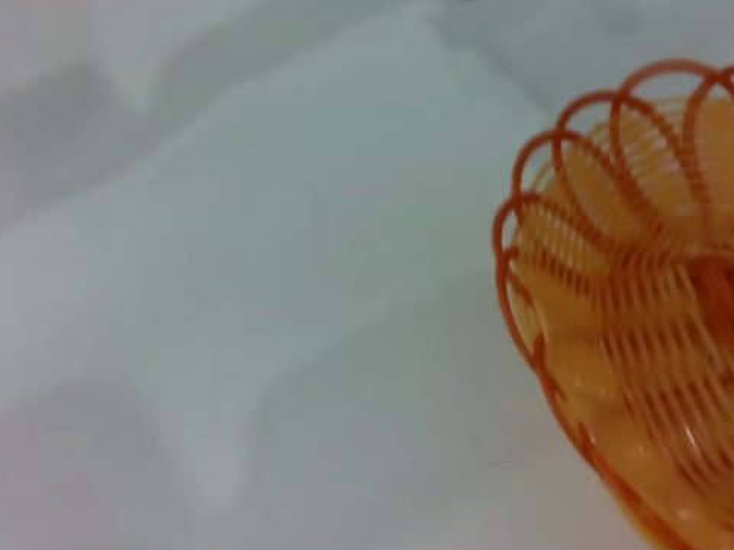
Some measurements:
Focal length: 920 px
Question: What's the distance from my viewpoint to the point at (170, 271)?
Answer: Depth: 37.9 cm.

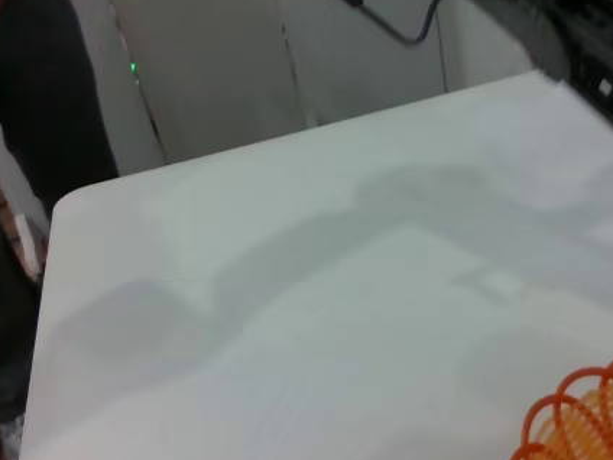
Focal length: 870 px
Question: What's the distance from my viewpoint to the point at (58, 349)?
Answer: Depth: 54.6 cm.

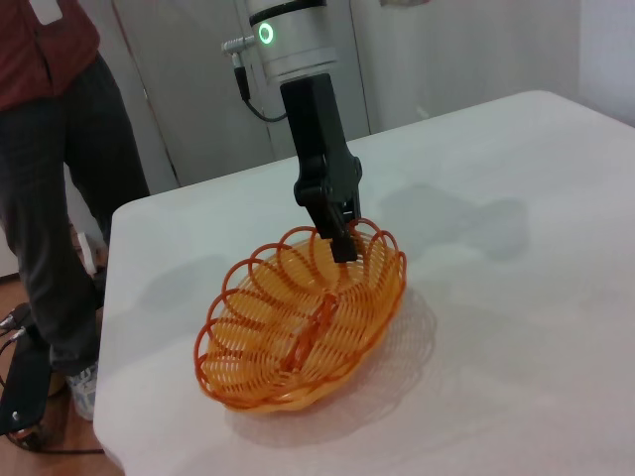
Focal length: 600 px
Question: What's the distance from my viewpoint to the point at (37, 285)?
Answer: Depth: 127.8 cm.

